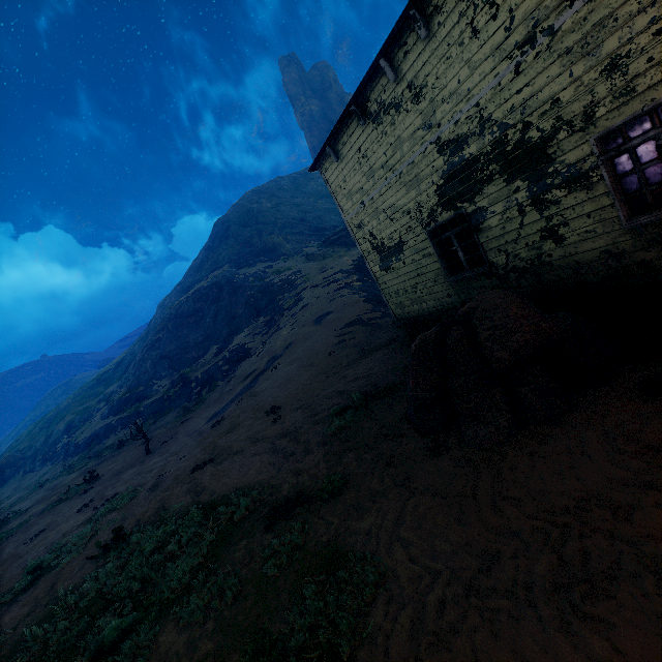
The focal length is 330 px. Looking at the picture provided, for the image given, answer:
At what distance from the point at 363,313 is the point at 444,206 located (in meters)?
10.9

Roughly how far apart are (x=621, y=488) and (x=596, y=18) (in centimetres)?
598

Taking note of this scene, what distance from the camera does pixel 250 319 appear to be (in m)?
30.2

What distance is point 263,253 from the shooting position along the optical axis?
143 ft

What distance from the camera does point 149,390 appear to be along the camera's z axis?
3238 cm

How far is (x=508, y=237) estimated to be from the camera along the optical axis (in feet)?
23.0

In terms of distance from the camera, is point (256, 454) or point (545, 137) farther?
point (256, 454)

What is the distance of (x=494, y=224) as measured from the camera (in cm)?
712

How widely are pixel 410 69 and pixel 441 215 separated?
10.2 ft

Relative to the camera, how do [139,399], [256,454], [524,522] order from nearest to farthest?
[524,522] → [256,454] → [139,399]

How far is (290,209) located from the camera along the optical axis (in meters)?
51.2

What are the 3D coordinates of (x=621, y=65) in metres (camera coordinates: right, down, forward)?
(3.95, -3.61, 4.50)

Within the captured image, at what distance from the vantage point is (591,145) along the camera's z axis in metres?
5.16

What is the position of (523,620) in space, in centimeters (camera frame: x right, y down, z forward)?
(163, 245, 280)

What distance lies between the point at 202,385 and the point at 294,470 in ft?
69.5

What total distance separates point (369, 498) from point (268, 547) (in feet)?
6.02

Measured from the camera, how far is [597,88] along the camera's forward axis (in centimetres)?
479

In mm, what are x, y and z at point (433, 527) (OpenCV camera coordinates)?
(1289, 2454, 4145)

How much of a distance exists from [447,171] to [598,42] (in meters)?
3.09

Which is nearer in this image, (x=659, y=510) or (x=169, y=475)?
(x=659, y=510)

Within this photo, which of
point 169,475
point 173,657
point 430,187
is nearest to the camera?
point 173,657

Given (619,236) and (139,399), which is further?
(139,399)

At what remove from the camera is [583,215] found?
225 inches
